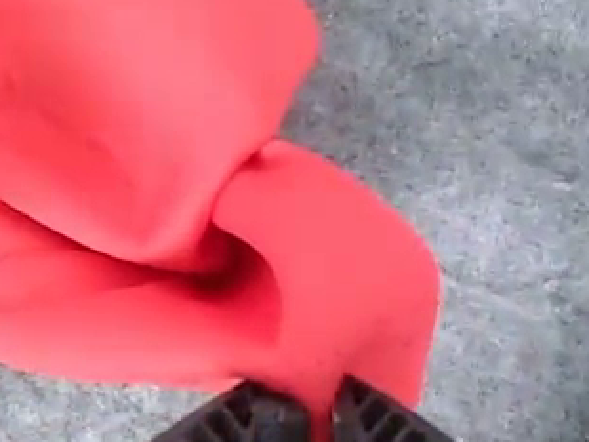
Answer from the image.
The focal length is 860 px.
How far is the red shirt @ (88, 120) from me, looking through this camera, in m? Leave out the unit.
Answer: 0.185
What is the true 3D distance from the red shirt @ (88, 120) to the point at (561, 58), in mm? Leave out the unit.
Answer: 131
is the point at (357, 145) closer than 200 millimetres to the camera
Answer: No.
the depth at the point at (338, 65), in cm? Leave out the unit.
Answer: 23.8
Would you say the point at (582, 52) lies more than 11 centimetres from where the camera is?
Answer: Yes.
